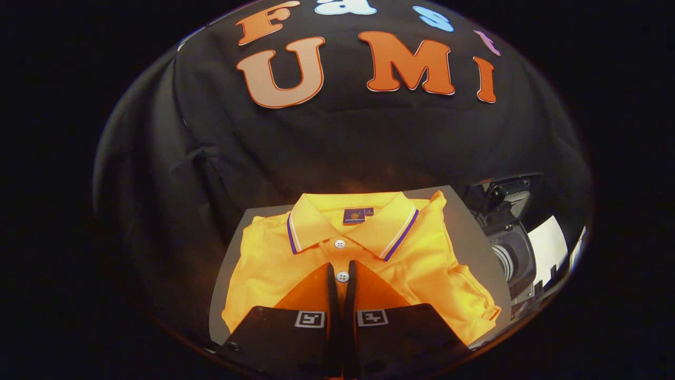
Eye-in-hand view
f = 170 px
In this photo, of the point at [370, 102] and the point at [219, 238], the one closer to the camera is the point at [370, 102].
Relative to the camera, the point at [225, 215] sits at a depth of 66 cm.
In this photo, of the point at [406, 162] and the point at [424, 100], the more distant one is the point at [406, 162].
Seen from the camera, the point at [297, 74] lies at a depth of 41 cm.
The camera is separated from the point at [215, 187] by 61 cm.
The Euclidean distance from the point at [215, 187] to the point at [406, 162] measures 85 cm.
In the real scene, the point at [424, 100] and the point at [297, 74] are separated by 46 cm, point to point.
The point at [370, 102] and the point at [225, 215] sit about 82 cm from each other.
